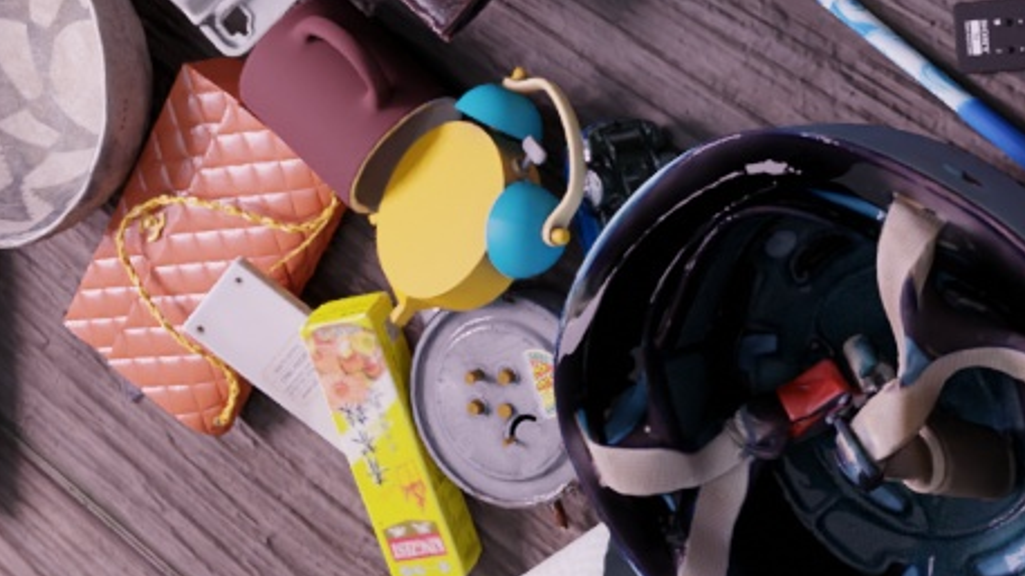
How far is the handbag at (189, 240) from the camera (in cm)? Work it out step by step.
Opposite edges: (240, 62), (91, 348)
Actual size ~ 16.8 cm
Size in pixels = sqrt((240 - 91)**2 + (348 - 62)**2) = 322 px
Focal length ~ 2060 px
Distance = focal length * actual size / size in pixels = 2060 * 16.8 / 322 = 107.5 cm
